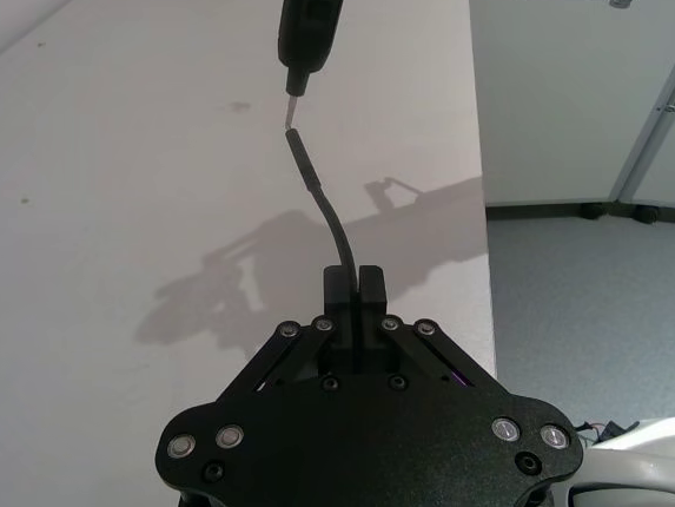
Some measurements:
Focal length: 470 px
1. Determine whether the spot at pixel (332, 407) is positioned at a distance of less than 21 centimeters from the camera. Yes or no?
Yes.
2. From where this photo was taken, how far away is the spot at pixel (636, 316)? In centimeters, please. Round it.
Approximately 142 centimeters.
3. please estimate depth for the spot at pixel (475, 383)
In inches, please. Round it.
Approximately 5 inches.
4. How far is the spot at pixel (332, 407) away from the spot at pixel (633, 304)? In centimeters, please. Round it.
Approximately 163 centimeters.
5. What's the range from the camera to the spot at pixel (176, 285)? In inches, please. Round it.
Approximately 11 inches.
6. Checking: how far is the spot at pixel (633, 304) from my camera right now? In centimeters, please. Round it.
Approximately 144 centimeters.
